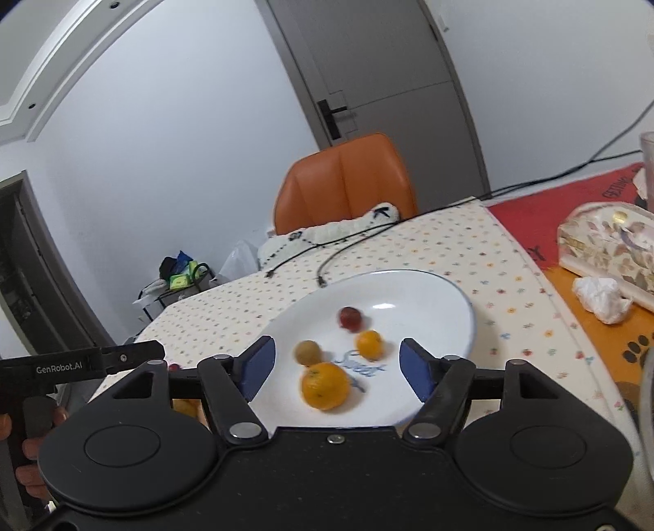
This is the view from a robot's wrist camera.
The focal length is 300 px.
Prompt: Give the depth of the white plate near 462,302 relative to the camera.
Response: 0.227 m

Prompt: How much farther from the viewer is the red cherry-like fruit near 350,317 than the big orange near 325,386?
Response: 0.081 m

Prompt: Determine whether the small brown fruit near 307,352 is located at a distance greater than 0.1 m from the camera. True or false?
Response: true

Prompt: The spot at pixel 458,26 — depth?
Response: 0.986 m

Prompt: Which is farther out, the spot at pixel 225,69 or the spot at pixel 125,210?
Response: the spot at pixel 125,210

